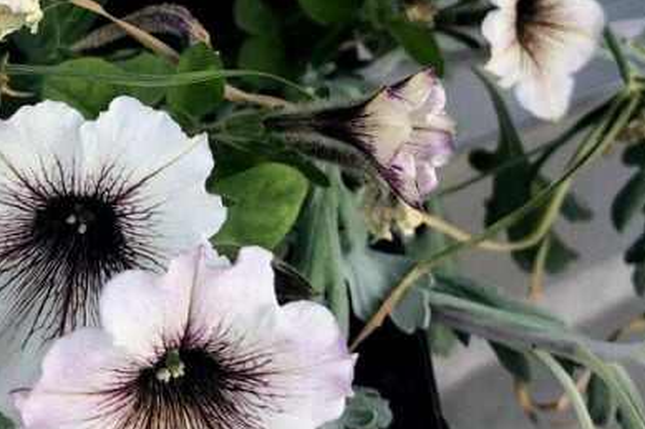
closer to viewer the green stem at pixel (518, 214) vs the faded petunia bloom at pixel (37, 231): The faded petunia bloom.
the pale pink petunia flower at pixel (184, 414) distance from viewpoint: 39.5 centimetres.
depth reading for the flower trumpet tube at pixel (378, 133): 40.7 centimetres.
